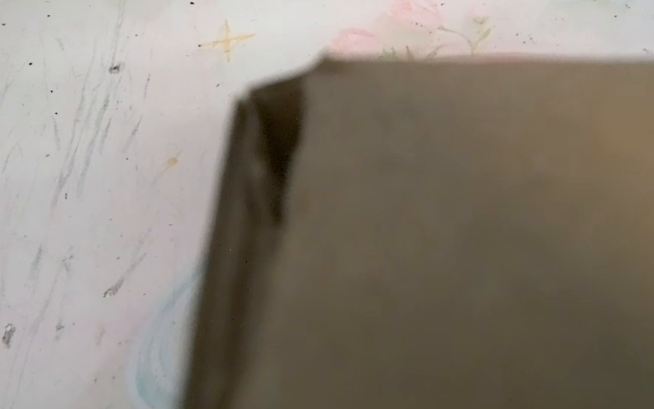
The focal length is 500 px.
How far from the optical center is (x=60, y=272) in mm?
214

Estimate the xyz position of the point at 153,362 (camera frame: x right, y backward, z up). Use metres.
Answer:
(-0.065, -0.191, -0.055)

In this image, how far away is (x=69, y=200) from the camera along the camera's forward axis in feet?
0.76

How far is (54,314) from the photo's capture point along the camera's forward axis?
20.5 centimetres

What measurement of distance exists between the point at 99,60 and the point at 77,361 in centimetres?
15.4

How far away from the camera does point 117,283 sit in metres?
0.21

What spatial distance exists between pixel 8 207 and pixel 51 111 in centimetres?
5.3

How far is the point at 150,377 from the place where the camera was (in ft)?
0.62

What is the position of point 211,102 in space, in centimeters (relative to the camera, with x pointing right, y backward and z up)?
(-5.8, -25.1, 4.7)

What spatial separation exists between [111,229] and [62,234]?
0.072 ft

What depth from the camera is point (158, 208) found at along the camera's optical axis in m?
0.22

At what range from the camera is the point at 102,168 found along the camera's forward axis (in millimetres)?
238

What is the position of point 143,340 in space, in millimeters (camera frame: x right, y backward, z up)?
(-70, -196, -49)

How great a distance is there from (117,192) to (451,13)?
7.35 inches

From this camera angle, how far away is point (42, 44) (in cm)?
28.7

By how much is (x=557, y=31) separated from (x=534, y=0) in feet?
0.08

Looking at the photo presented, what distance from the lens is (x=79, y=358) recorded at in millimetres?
195
